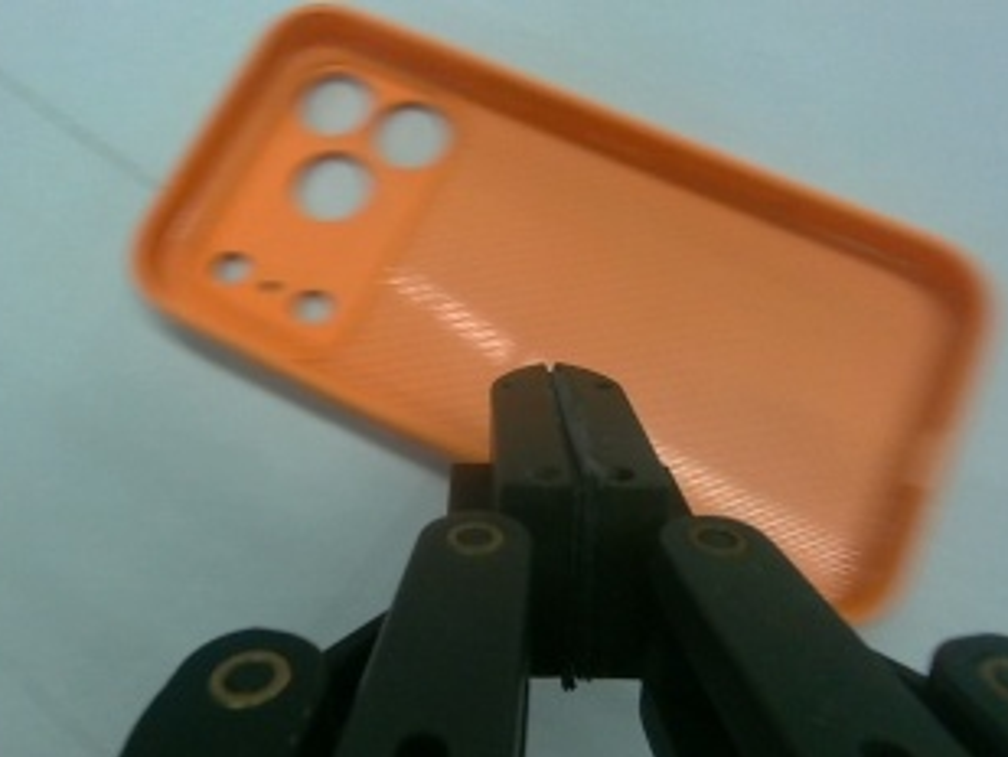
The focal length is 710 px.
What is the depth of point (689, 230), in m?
0.14
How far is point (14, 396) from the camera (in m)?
0.15
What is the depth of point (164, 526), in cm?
14.0
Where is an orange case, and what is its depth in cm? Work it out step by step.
Pixel: (588, 246)
Edge pixels: (194, 150), (943, 448)
Apparent span = sqrt((943 - 194)**2 + (448 - 150)**2) = 806 px
Actual span ~ 16.4 cm
Depth = focal length * actual span / apparent span = 710 * 16.4 / 806 = 14.4 cm
